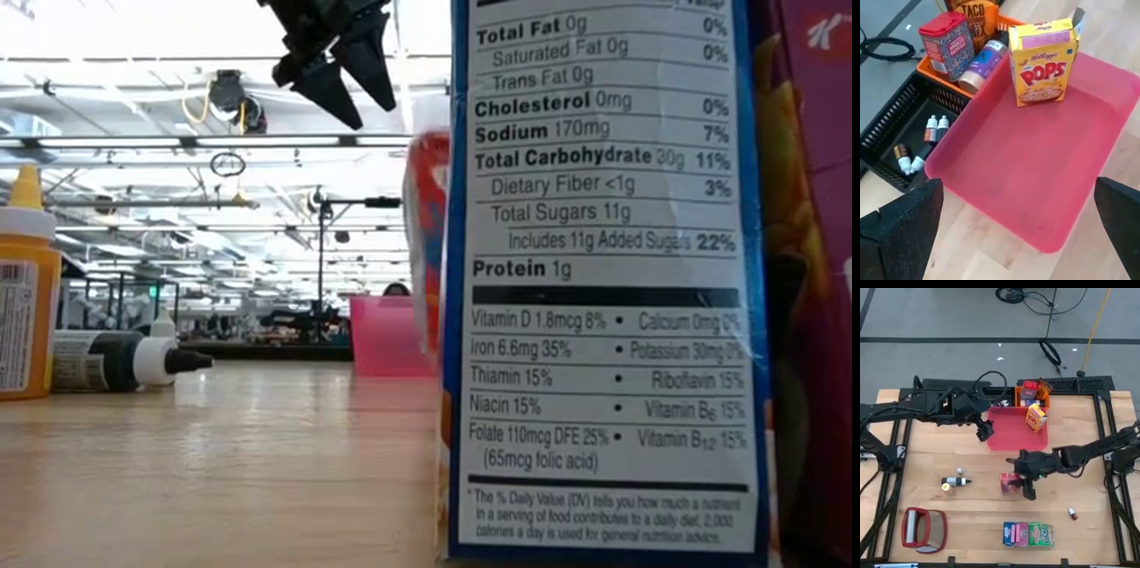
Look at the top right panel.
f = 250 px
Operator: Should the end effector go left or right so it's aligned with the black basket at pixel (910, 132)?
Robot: left
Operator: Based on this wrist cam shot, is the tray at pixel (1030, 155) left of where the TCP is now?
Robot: no
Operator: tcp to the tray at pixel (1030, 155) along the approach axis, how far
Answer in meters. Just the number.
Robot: 0.243
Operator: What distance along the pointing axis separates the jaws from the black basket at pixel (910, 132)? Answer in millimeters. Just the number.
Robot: 284
